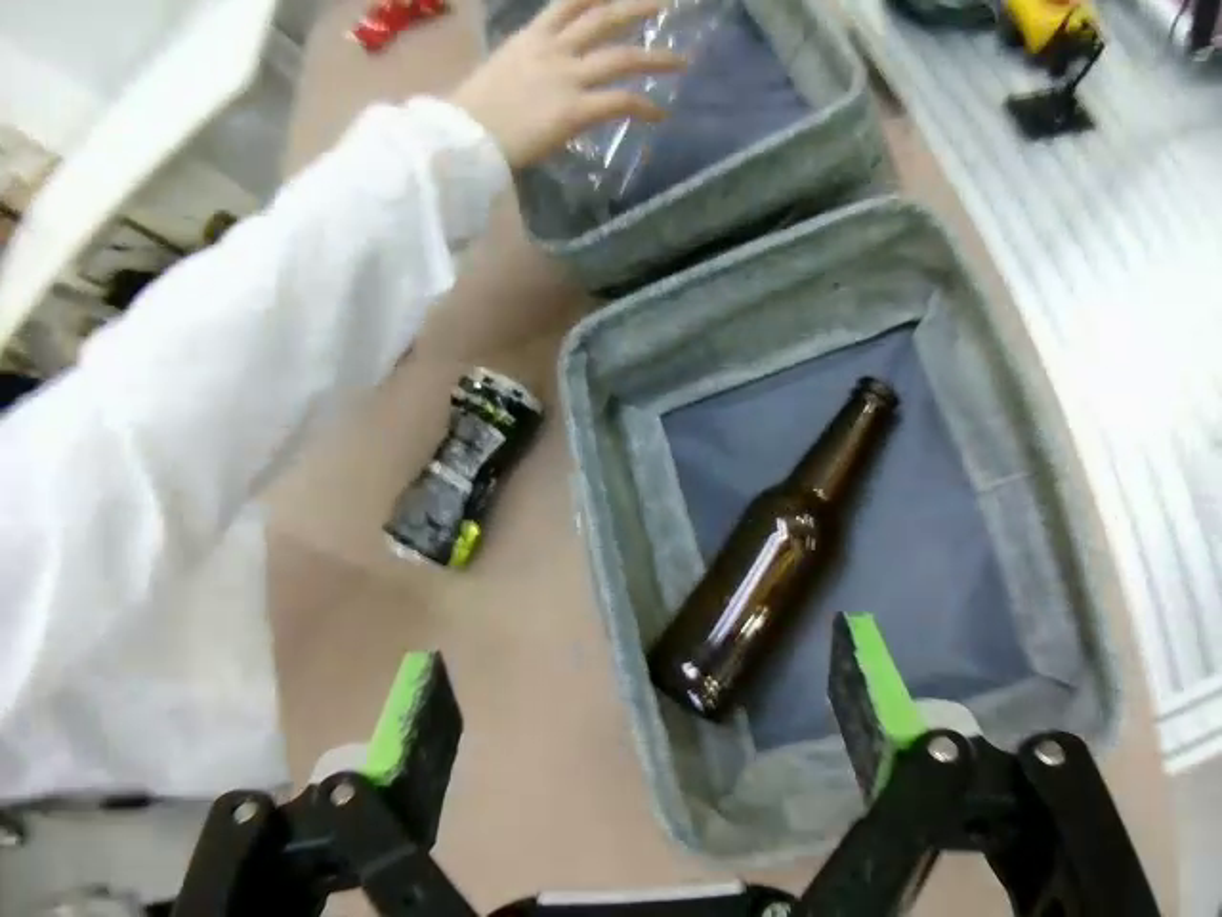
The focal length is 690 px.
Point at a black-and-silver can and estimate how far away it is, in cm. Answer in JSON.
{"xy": [459, 469], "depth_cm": 43.2}
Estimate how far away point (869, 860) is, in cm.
7.2
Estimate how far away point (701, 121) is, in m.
0.468
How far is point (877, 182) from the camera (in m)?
0.387
